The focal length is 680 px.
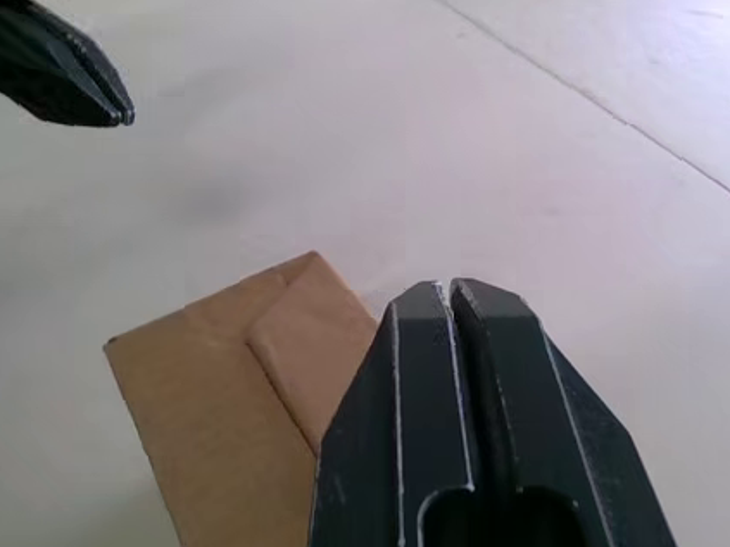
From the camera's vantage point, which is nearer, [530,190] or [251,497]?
[251,497]

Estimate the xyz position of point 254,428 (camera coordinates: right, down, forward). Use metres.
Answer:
(-0.024, 0.034, 0.150)

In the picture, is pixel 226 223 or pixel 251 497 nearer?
pixel 251 497

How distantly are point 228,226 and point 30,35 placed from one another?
105 millimetres

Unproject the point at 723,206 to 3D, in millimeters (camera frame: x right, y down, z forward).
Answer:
(148, -27, 265)

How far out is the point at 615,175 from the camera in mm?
287

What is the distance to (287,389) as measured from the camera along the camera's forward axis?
154 millimetres

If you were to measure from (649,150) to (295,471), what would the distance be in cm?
23.0

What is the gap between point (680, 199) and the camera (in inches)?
10.67

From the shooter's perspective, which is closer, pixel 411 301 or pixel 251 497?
pixel 411 301

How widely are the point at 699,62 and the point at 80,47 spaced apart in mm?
292

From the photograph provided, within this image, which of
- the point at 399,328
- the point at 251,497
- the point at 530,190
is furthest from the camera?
the point at 530,190

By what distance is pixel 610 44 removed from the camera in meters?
0.36

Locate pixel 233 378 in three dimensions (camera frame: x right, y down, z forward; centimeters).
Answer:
(-3.1, 2.5, 16.1)

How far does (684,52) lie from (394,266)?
0.21 meters

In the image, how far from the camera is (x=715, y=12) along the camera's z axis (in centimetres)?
36.6

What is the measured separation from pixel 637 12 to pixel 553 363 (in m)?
0.37

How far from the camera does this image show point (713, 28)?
355mm

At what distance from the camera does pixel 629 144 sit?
0.984 ft

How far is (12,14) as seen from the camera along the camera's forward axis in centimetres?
23.3

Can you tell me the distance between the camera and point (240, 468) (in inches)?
5.68

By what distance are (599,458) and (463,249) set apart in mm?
210

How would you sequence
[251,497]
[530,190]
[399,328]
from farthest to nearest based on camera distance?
[530,190], [251,497], [399,328]
